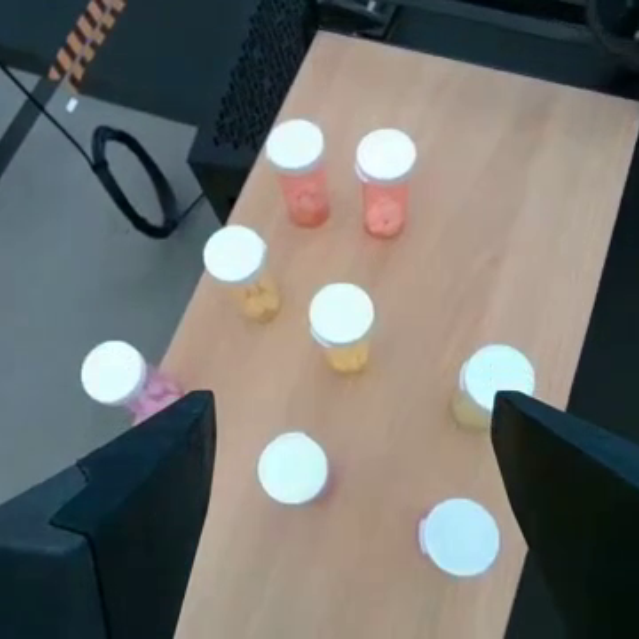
[request] The bottle seen at (236, 247) — left of the gripper or not? (yes/no)
[reply] yes
[request] hand lined up w/ the white cap seen at (458, 531) to within 2 in? (yes/no)
[reply] no
[request] Give me the depth of the bottle seen at (236, 247). [inches] Number only.
[reply] 9.9
